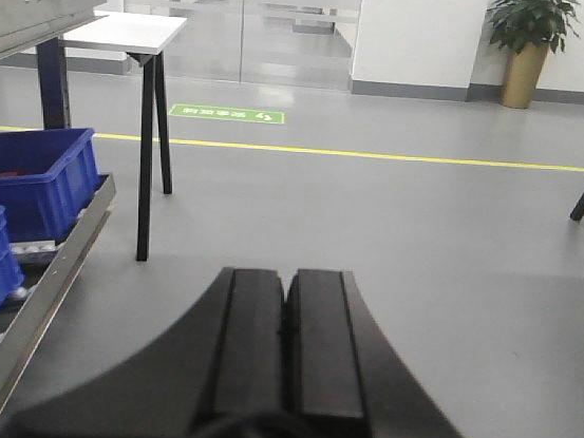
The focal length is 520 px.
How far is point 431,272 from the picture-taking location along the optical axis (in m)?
1.919

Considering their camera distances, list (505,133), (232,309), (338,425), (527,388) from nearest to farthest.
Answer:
(338,425) → (232,309) → (527,388) → (505,133)

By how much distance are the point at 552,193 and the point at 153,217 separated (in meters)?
1.979

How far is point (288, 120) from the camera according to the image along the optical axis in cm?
348.9

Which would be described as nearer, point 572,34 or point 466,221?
point 466,221

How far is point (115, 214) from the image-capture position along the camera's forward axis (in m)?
2.085

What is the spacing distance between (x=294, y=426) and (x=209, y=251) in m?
1.840

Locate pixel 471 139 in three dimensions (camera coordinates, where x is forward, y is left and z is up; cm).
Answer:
(344.5, -116.8, 51.8)

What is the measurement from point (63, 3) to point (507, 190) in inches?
89.23

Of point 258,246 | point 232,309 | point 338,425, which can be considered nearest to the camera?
point 338,425

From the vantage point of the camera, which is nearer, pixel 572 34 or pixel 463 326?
pixel 463 326

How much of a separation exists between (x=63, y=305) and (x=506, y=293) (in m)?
1.434

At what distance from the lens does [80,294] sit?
1.602 metres

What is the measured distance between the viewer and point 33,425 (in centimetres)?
6.2

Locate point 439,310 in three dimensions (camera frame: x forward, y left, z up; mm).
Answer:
(1711, -470, -292)

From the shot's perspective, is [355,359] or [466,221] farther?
[466,221]

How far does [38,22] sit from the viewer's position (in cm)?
100.6

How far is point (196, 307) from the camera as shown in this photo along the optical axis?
104 mm

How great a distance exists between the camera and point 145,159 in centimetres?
178.7

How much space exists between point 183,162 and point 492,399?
1824 millimetres

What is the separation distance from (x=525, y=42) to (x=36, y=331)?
4.199m

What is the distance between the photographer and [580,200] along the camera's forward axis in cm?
246.6

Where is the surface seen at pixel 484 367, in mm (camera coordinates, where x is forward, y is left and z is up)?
(1494, -528, -408)
